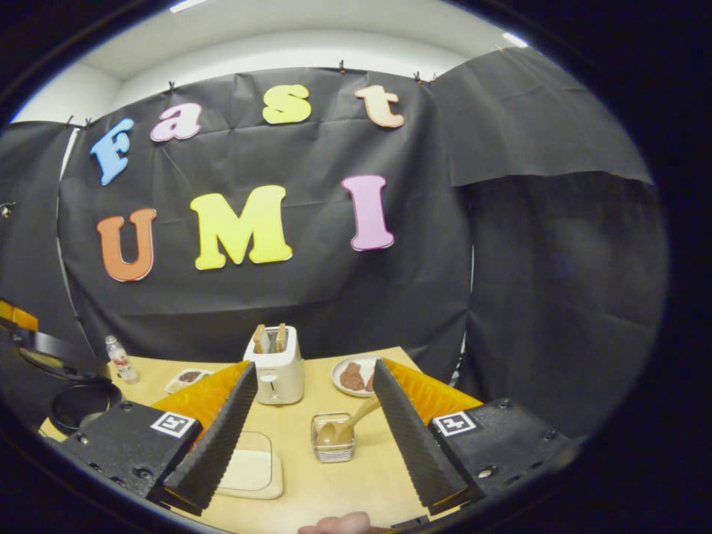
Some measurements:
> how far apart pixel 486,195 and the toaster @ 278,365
98.2 cm.
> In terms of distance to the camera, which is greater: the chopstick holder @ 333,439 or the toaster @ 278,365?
The toaster.
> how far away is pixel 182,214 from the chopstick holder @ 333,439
89.1 cm.
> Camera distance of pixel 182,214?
67.4 cm.
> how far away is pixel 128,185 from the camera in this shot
54.7 cm.
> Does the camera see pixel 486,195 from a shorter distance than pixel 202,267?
No.
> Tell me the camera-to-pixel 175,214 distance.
66.1 cm.
